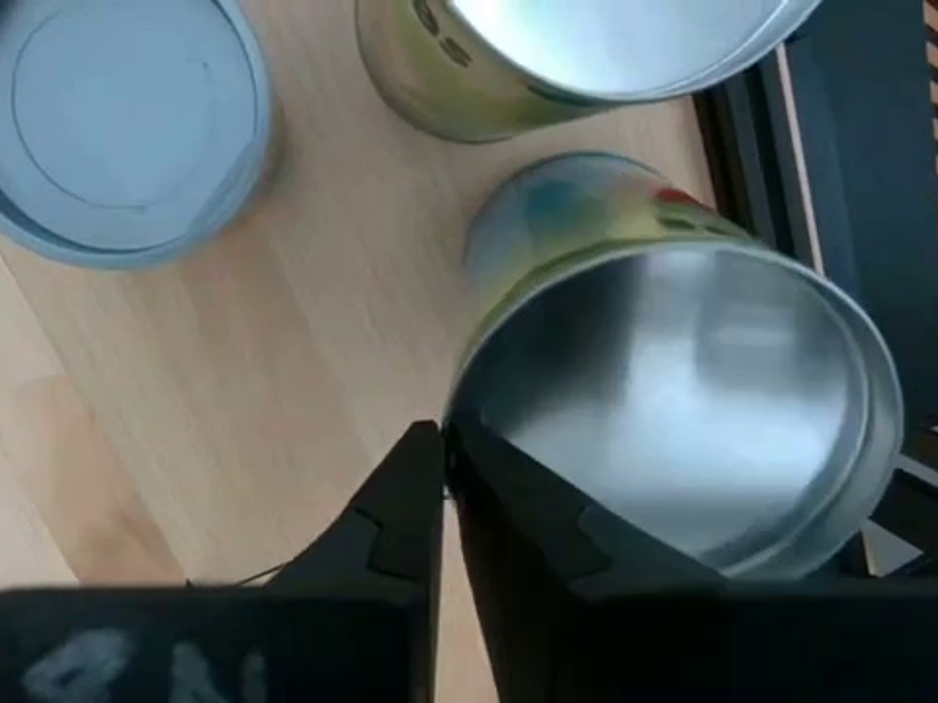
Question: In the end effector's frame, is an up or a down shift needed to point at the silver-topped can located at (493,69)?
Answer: up

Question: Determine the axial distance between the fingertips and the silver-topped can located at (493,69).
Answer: 0.6 centimetres

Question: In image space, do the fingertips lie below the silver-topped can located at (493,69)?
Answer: yes

